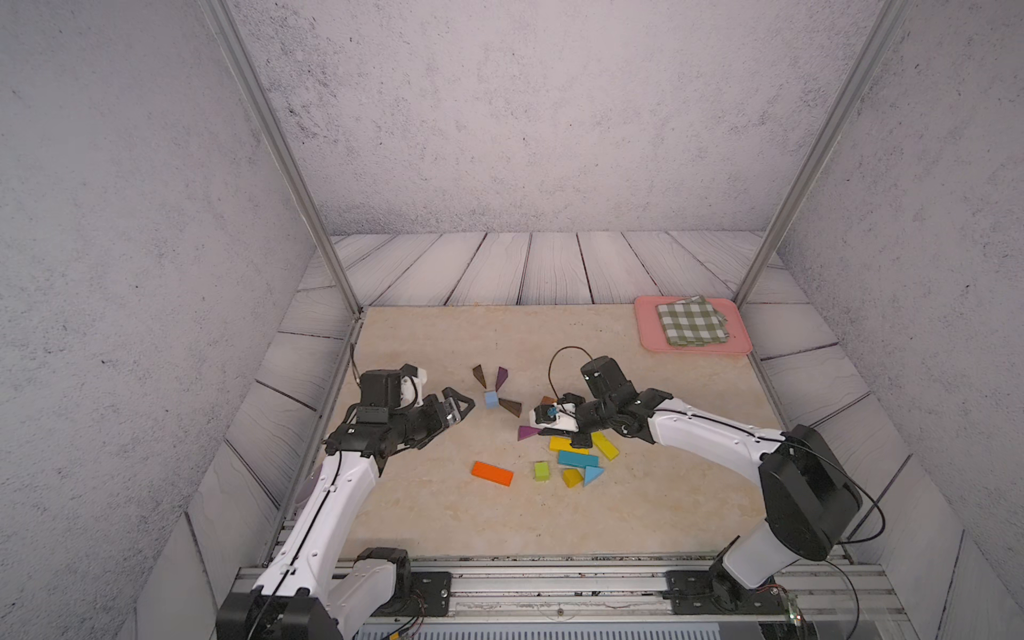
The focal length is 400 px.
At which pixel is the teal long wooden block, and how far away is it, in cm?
(568, 458), 91.9 cm
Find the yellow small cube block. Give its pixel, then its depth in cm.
(572, 478), 87.4 cm
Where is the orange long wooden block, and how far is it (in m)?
(480, 470), 0.915 m
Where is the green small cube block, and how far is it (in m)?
(542, 470), 0.880 m
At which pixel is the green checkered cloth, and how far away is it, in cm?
(690, 321), 118.0 cm
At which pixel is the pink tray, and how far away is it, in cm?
(649, 321), 119.9 cm
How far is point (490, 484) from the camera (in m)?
0.89
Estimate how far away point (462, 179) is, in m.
0.97
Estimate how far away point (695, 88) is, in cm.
82.6
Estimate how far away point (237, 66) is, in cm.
75.9
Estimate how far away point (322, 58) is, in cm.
78.0
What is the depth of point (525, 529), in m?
0.83
